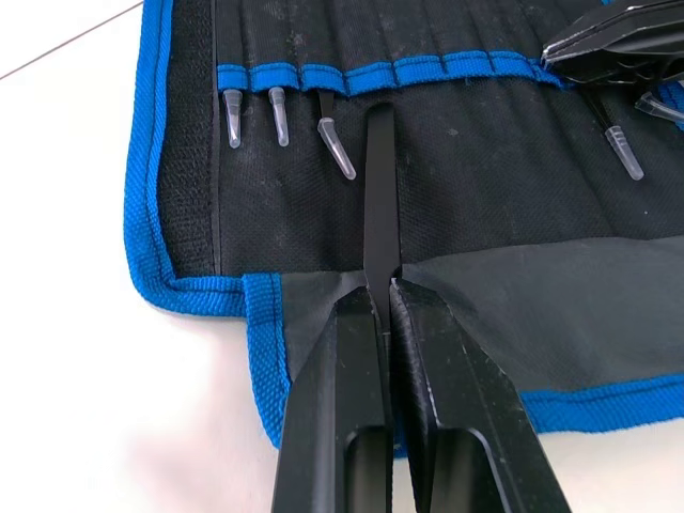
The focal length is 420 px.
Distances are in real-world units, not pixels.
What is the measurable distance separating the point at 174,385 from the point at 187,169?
0.068 meters

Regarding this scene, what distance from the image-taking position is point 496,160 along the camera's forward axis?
154mm

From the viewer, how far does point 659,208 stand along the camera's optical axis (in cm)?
15.4

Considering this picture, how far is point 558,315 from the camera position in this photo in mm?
122

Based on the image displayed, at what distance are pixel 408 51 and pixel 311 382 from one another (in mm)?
154

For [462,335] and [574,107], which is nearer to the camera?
[462,335]

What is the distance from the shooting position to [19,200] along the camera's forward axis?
0.424ft

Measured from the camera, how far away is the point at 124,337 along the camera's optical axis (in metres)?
0.113

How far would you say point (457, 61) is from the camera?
17.2 cm

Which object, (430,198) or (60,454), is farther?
(430,198)

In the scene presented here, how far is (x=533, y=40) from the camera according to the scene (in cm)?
18.7

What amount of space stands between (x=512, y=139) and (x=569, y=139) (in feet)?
0.088

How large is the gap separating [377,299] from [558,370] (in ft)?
0.182

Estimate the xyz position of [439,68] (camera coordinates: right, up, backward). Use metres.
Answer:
(0.040, 0.076, -0.169)

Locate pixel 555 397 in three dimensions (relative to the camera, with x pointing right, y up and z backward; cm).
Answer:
(5.7, -3.7, -11.0)

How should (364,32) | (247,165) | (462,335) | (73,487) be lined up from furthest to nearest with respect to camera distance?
(364,32)
(247,165)
(73,487)
(462,335)

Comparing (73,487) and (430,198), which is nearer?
(73,487)

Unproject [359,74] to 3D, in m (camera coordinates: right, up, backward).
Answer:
(0.007, 0.072, -0.165)

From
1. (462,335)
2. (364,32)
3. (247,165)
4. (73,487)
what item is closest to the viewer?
(462,335)

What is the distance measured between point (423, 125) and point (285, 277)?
82 millimetres

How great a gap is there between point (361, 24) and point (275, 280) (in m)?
0.125

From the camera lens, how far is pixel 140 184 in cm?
13.2

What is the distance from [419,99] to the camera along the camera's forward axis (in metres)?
0.164
